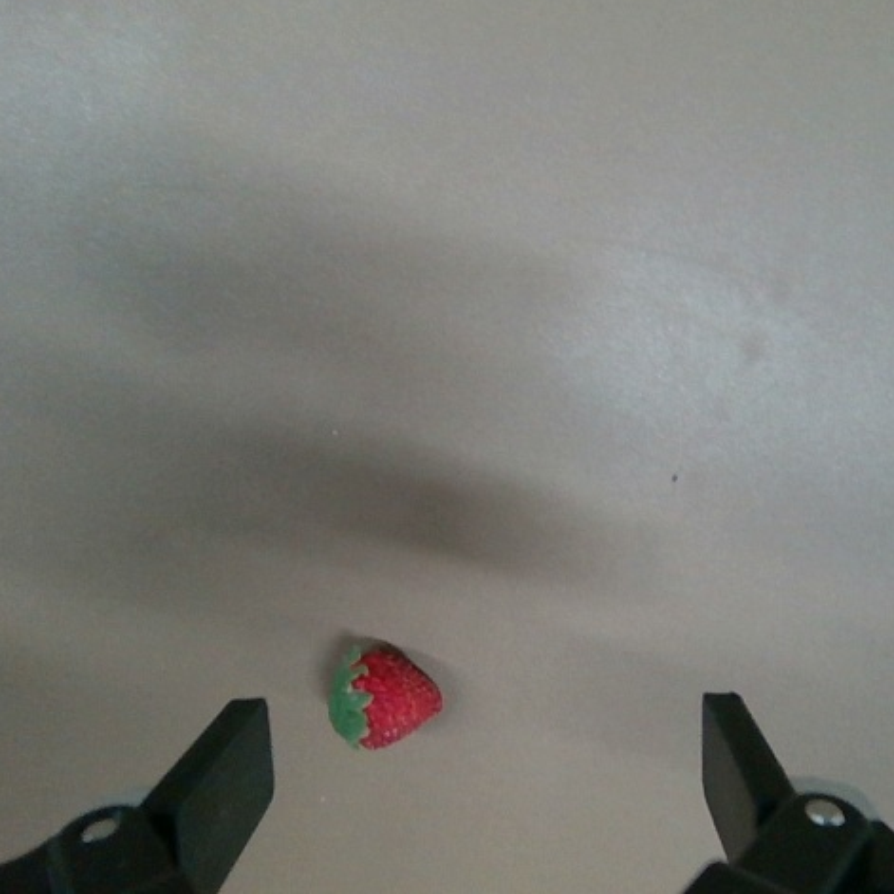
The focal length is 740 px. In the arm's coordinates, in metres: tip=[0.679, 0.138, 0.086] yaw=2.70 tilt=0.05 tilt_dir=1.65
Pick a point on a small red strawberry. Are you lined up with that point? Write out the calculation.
Small red strawberry: at (382, 699)
Where the gripper would land: (495, 576)
Offset right in the picture ~ -0.036 m
Offset up in the picture ~ -0.034 m
Picture right, in the arm's axes = (cos(yaw), sin(yaw)) = (cos(2.70), sin(2.70)) = (-0.904, 0.427)
Picture up, in the arm's axes = (-sin(yaw), cos(yaw)) = (-0.427, -0.904)
Move = offset right * picture right + offset up * picture up = -0.036 * (-0.904, 0.427) + (-0.034) * (-0.427, -0.904) = (0.047, 0.015) m
Goal = tip + move = (0.679, 0.138) + (0.047, 0.015) = (0.726, 0.153) m
Length of the move = sqrt(0.047**2 + 0.015**2) = 0.049 m
Lined up (within 0.02 m)? 0.049 >= 0.02, so no
